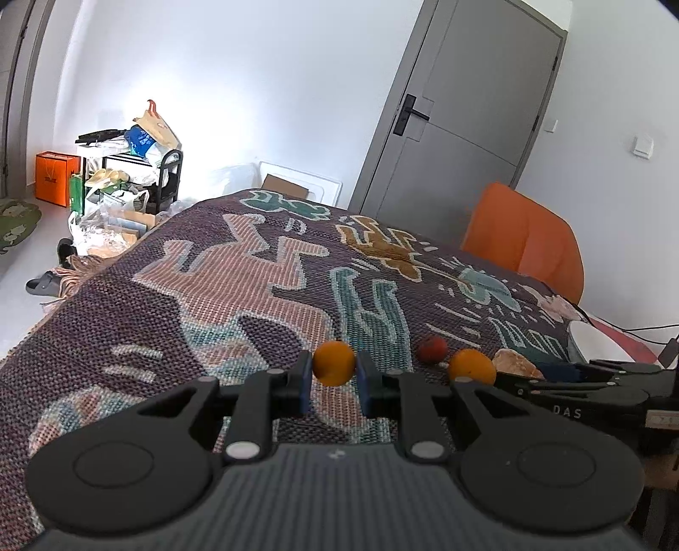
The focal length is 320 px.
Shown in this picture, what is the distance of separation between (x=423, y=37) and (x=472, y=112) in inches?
18.93

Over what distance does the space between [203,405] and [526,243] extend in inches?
37.07

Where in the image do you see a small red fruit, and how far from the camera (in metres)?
(433, 349), 0.227 metres

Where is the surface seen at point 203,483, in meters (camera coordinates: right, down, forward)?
(-0.025, 0.037, 0.046)

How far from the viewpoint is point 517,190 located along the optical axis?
61.06 inches

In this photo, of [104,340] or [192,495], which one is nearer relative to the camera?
[192,495]

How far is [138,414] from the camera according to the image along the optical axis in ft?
0.218

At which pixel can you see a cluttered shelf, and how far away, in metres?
(132, 170), 1.363 metres

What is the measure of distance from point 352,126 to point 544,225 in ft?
3.542

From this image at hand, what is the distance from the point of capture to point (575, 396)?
14.7 cm

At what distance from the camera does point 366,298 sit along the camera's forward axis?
288mm

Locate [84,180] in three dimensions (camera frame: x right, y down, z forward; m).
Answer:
(-1.502, -0.616, 1.358)

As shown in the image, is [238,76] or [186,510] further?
[238,76]

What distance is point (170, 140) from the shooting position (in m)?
1.382

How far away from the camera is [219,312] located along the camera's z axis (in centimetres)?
20.6

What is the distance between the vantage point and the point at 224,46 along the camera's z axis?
1.246m

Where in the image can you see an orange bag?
(55,178)

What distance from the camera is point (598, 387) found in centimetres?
14.5

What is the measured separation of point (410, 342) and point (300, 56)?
161.0 cm

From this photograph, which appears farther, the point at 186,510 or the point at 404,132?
the point at 404,132
